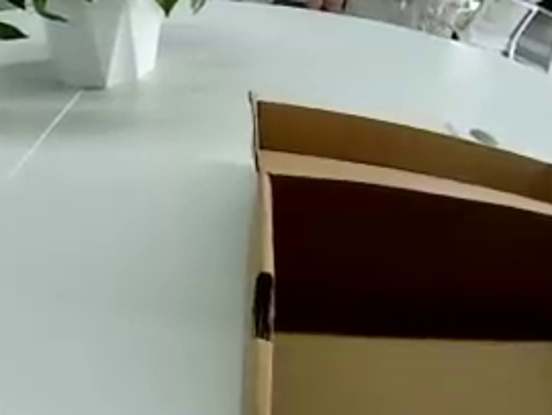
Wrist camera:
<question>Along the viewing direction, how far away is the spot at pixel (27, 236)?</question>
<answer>Approx. 27.7cm.</answer>
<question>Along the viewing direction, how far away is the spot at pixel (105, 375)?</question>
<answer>Approx. 20.4cm.</answer>
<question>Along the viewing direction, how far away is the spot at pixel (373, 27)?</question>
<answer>Approx. 90.5cm.</answer>
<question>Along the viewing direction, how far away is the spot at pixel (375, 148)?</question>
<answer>Approx. 35.5cm.</answer>
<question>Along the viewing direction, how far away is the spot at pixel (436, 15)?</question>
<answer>Approx. 252.8cm.</answer>
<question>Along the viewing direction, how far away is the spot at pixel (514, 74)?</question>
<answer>Approx. 86.2cm.</answer>
